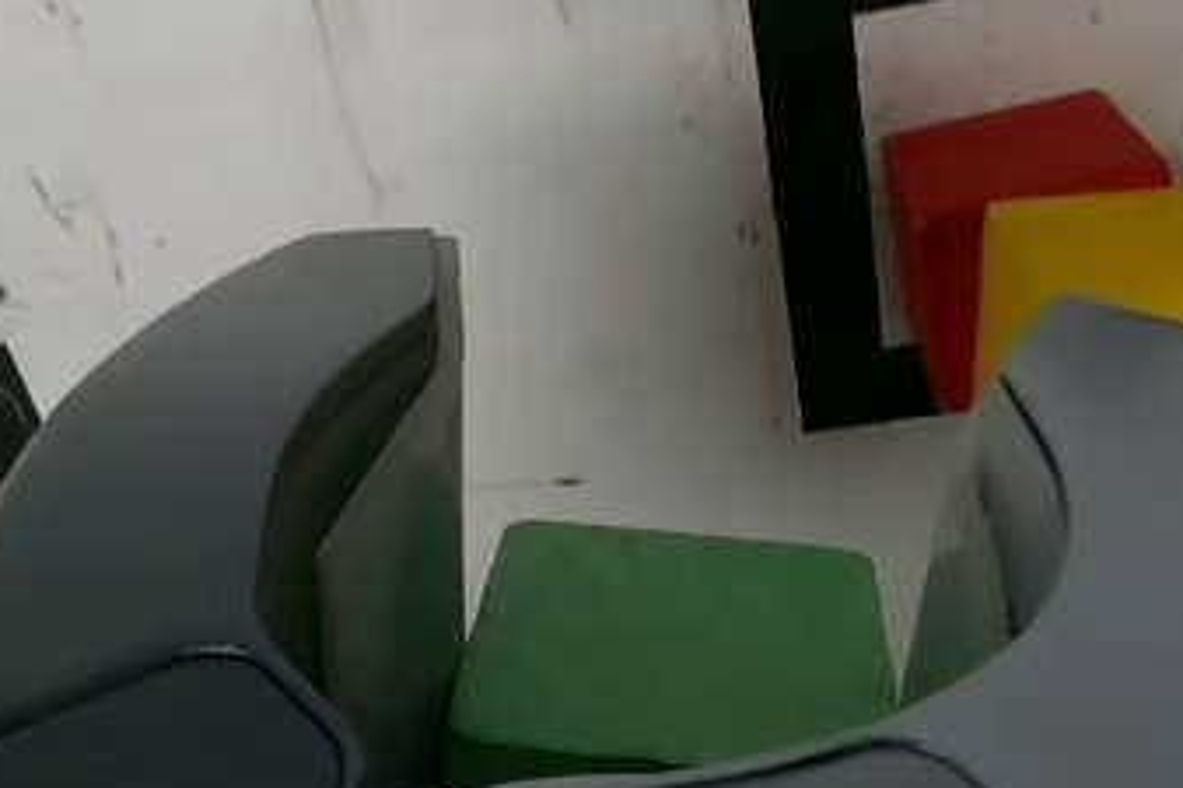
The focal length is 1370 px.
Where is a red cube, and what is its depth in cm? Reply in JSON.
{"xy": [1072, 145], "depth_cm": 23.0}
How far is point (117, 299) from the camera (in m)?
0.30
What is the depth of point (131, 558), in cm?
8.2
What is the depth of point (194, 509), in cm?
8.4
